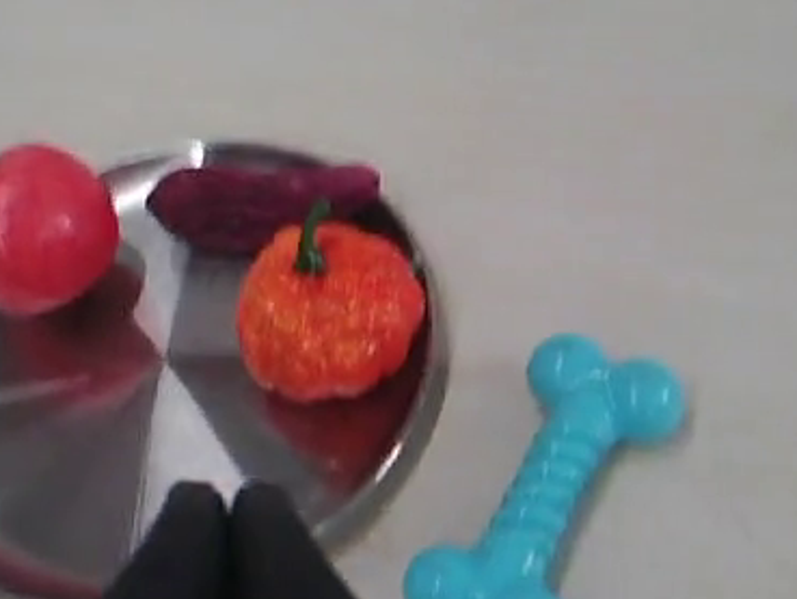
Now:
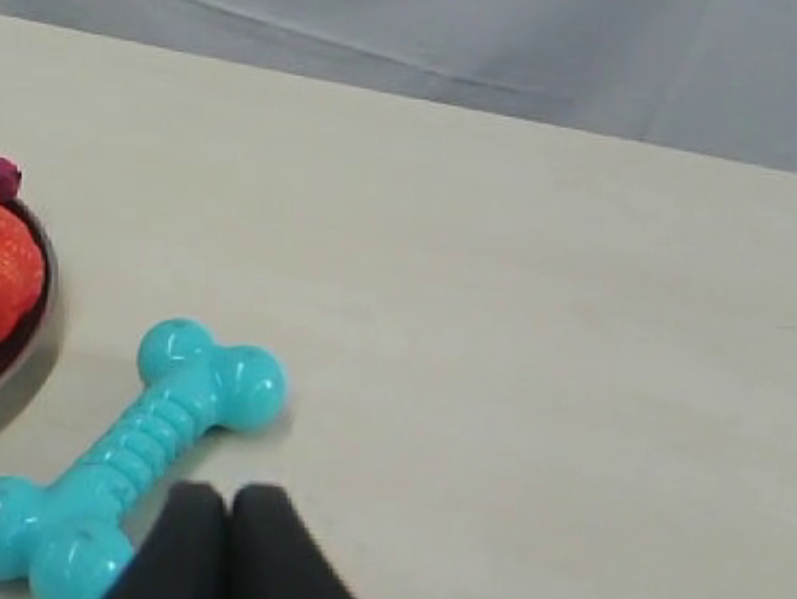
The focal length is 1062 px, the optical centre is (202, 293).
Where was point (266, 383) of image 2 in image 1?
[663, 396]
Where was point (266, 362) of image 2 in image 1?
[660, 376]
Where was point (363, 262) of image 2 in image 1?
[752, 200]
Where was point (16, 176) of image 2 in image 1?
[376, 182]
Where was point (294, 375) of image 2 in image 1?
[691, 363]
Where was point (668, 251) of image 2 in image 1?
out of view
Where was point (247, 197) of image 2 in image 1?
[609, 131]
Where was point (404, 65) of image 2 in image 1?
out of view
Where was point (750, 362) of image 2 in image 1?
out of view
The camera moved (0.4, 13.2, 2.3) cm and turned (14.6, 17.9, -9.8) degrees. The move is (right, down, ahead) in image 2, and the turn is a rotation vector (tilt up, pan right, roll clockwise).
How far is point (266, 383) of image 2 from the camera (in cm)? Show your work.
Same point in image 1: (663, 396)
Lens distortion: small
Without the rotation = (663, 396) rotated by (-14.6, -17.9, 9.8) degrees = (276, 713)
Shift in y = 713 − 383 = 330 px
Pixels from centre = 713 − 293 = 420 px
Depth = (focal length × move down − pixels from centre × move ahead) ÷ shift = (1062 × 13.2 − 420 × 2.3) ÷ 330 = (14018.4 − 966) ÷ 330 = 13052.4 ÷ 330 = 39.6 cm
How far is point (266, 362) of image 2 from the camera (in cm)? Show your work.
Same point in image 1: (660, 376)
Lens distortion: small
Without the rotation = (660, 376) rotated by (-14.6, -17.9, 9.8) degrees = (275, 692)
Shift in y = 692 − 362 = 330 px
Pixels from centre = 692 − 293 = 399 px
Depth = (focal length × move down − pixels from centre × move ahead) ÷ shift = (1062 × 13.2 − 399 × 2.3) ÷ 330 = (14018.4 − 917.7) ÷ 330 = 13100.7 ÷ 330 = 39.7 cm
